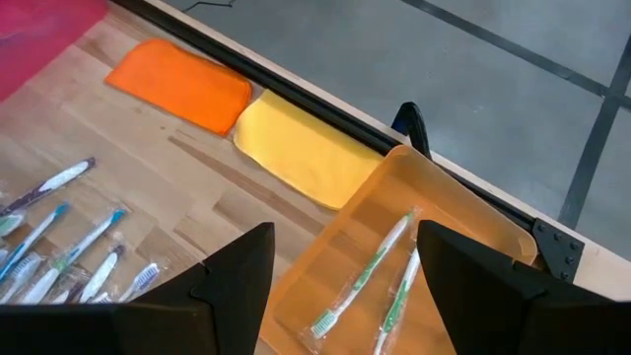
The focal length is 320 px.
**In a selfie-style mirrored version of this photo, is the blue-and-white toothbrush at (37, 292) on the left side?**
No

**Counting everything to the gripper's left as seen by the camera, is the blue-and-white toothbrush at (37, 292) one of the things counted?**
Yes

